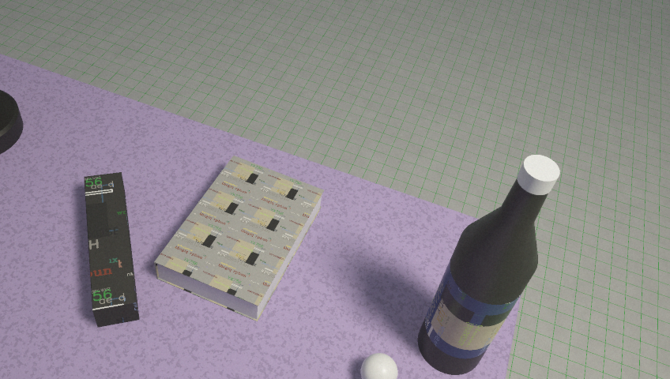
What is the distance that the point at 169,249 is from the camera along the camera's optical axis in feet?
2.484

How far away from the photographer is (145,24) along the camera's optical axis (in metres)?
2.383

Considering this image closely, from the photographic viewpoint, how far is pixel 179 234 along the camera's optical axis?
773mm

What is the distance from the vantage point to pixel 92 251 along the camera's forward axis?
2.422ft

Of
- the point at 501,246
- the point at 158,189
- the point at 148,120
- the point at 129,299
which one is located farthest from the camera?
the point at 148,120

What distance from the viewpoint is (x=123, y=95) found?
2.123m

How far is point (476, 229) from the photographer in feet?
1.983

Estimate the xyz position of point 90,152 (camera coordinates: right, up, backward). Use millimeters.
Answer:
(-332, 50, -887)

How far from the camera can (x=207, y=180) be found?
0.879m

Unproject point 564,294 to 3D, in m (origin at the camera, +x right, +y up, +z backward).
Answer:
(0.636, -0.290, -1.808)

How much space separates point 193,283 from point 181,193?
15.8cm

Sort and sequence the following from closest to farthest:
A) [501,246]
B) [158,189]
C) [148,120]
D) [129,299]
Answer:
[501,246] < [129,299] < [158,189] < [148,120]

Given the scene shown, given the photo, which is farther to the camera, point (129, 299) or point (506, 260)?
point (129, 299)

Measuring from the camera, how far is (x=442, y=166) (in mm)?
2081

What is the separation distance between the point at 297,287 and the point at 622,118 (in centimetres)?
194.4

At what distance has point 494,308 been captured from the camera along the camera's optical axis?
2.054 ft

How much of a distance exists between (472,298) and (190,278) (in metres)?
0.318

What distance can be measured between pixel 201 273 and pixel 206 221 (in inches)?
2.97

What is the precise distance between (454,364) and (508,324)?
11.0 cm

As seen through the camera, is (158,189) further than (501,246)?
Yes

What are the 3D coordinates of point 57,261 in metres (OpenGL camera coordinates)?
(-0.327, -0.085, -0.768)

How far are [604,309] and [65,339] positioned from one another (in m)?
1.504

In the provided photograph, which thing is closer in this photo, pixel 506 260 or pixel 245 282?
pixel 506 260
